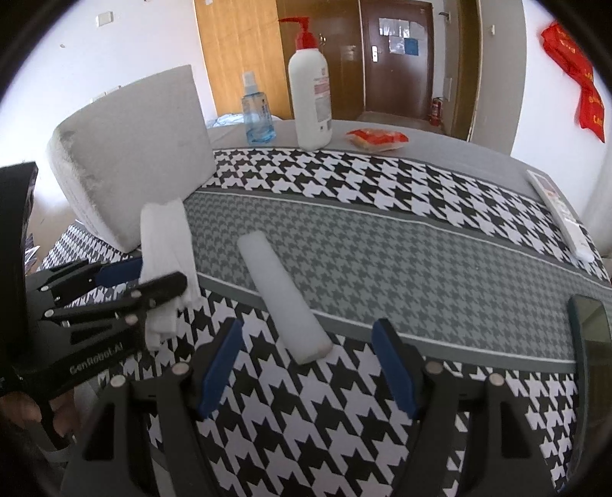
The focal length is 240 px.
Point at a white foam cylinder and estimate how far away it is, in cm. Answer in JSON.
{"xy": [302, 335], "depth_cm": 12.0}
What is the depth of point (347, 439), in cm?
9.0
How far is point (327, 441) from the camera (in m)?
0.09
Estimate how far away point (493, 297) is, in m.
0.13
